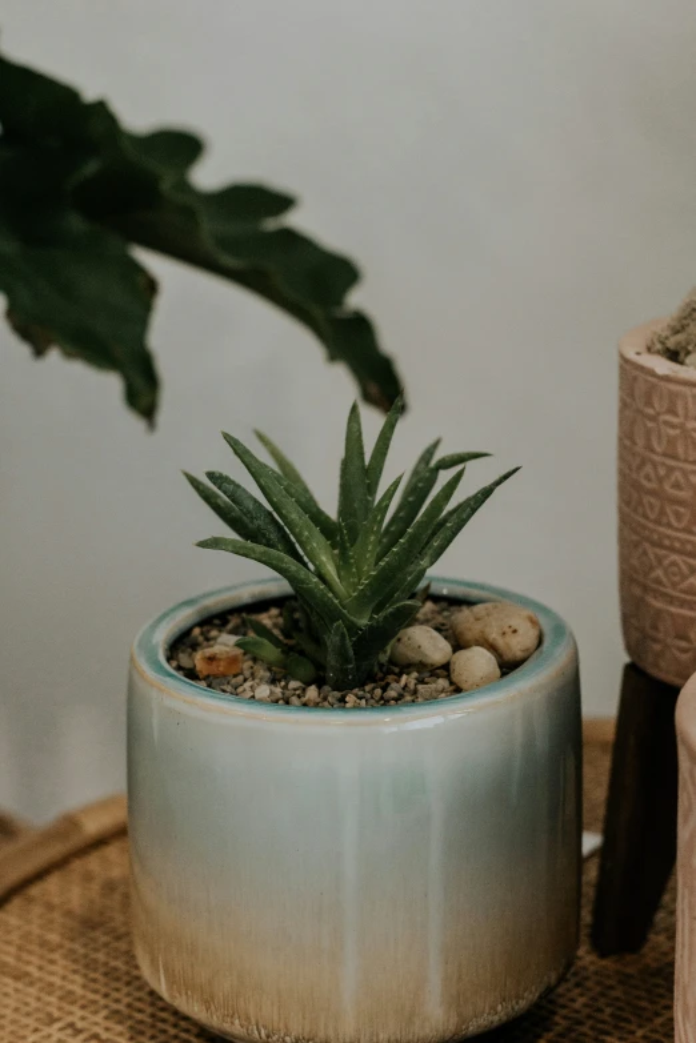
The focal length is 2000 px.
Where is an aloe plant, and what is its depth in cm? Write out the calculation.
Location: (343, 548)
Opposite edges: (242, 646), (439, 441)
Apparent span = √((439 − 242)² + (646 − 441)²) = 284 px
Physical span ≈ 8.0 cm
Depth = focal length × physical span / apparent span = 2000 × 8.0 / 284 = 56.3 cm
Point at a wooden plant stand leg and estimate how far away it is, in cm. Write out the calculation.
Location: (638, 815)
Opposite edges: (622, 951), (651, 677)
Apparent span = √((651 − 622)² + (951 − 677)²) = 276 px
Physical span ≈ 8.7 cm
Depth = focal length × physical span / apparent span = 2000 × 8.7 / 276 = 63.0 cm
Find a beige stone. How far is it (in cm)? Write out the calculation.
Location: (499, 630)
Opposite edges: (452, 618), (538, 641)
Apparent span = √((538 − 452)² + (641 − 618)²) = 89 px
Physical span ≈ 2.5 cm
Depth = focal length × physical span / apparent span = 2000 × 2.5 / 89 = 56.2 cm
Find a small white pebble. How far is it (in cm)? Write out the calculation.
Location: (420, 648)
Opposite edges: (392, 646), (451, 649)
Apparent span = √((451 − 392)² + (649 − 646)²) = 59 px
Physical span ≈ 1.7 cm
Depth = focal length × physical span / apparent span = 2000 × 1.7 / 59 = 57.6 cm
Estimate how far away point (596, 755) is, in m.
0.759
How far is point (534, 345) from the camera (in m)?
0.832
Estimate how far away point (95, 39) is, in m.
0.795
